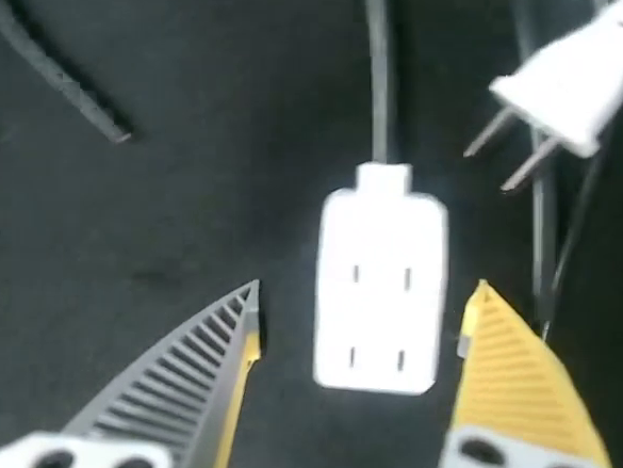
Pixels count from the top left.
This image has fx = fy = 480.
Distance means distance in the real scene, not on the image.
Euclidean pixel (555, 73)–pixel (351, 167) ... 5.1cm.
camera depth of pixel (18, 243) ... 14.2cm.
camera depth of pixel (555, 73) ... 10.6cm.
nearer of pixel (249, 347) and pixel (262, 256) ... Pixel (249, 347).
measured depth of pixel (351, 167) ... 13.1cm.
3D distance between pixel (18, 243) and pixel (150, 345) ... 5.0cm.
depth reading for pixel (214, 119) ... 12.9cm.
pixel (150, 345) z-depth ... 14.9cm.
